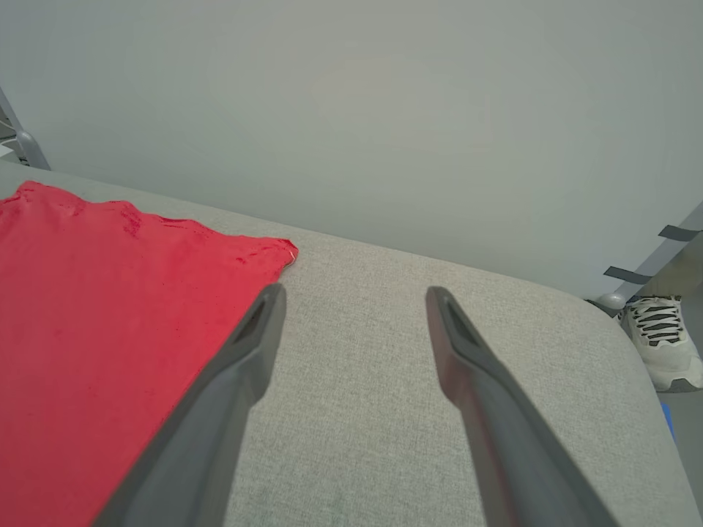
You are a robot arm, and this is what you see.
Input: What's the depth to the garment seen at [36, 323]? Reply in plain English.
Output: The garment seen at [36, 323] appears at a camera distance of 290 mm.
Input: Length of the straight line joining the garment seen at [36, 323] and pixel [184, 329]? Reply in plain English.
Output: The real-world distance between the garment seen at [36, 323] and pixel [184, 329] is approximately 122 mm.
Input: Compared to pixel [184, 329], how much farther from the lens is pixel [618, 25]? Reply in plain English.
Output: Behind pixel [184, 329], at a greater camera distance, sits pixel [618, 25], by 50 mm.
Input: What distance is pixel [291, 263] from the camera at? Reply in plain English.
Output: The depth of pixel [291, 263] is 383 mm.
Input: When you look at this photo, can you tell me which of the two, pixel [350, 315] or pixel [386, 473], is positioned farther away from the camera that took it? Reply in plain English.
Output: Of pixel [350, 315] and pixel [386, 473], the more distant from the viewpoint is pixel [350, 315].
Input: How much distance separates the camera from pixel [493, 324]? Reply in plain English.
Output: The z-distance from the camera to pixel [493, 324] is 362 mm.
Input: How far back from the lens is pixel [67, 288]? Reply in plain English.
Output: Pixel [67, 288] lies at roughly 318 mm from the camera.
